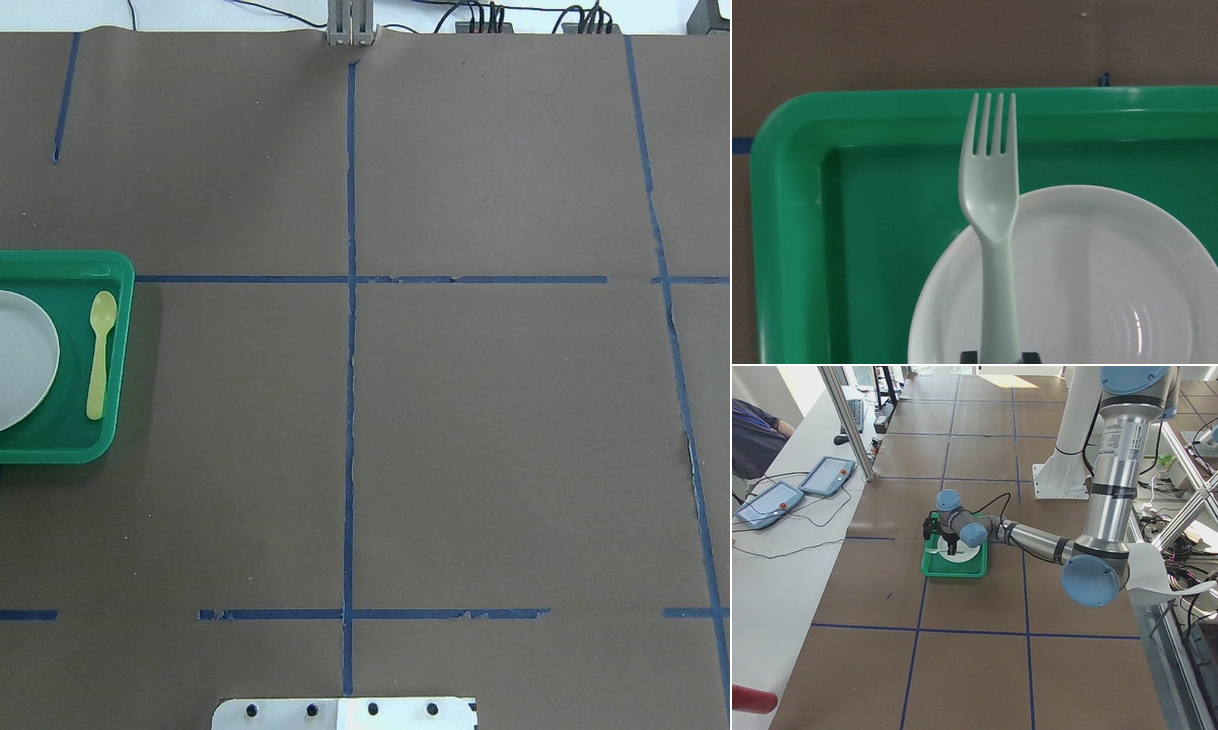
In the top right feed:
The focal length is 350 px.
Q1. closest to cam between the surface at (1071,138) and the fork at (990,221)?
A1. The fork at (990,221)

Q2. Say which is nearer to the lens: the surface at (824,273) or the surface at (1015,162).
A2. The surface at (1015,162)

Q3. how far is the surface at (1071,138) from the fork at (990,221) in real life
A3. 3.5 inches

